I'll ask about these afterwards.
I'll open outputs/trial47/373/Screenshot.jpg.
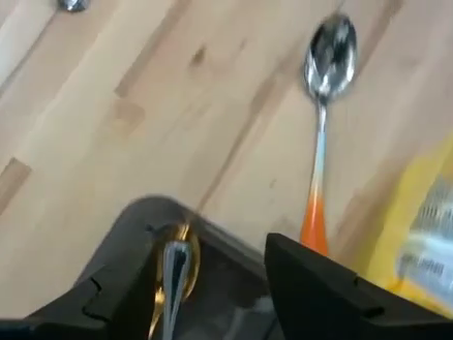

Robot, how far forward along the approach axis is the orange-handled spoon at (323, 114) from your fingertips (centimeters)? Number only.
18.9

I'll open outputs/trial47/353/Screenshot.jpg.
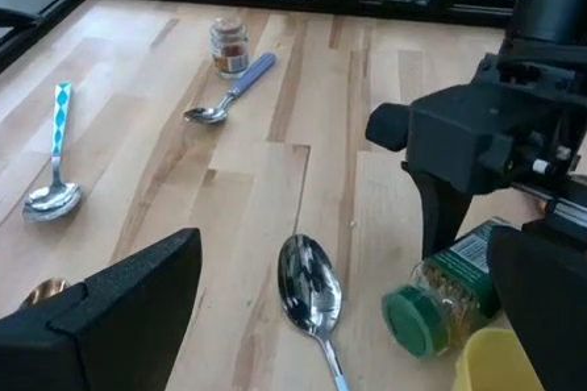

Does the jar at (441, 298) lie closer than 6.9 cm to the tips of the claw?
no

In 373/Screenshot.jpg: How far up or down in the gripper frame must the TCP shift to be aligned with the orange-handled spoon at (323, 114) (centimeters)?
up by 1.9

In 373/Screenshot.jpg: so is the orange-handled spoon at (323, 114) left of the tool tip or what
no

